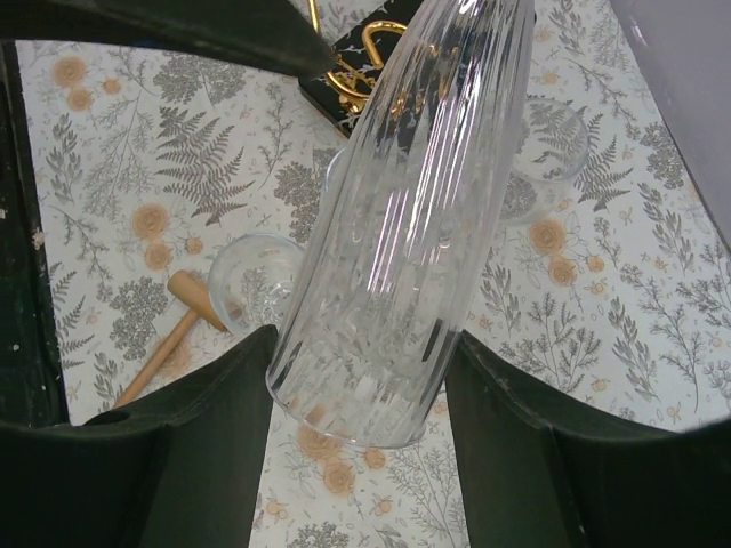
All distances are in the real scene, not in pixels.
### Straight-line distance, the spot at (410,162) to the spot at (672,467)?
Looks like 3.8 inches.

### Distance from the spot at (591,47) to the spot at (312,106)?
13.4 inches or so.

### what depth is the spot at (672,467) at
Close to 1.7 inches.

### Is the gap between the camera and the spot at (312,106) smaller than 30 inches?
yep

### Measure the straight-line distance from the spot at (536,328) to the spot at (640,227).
6.5 inches or so.

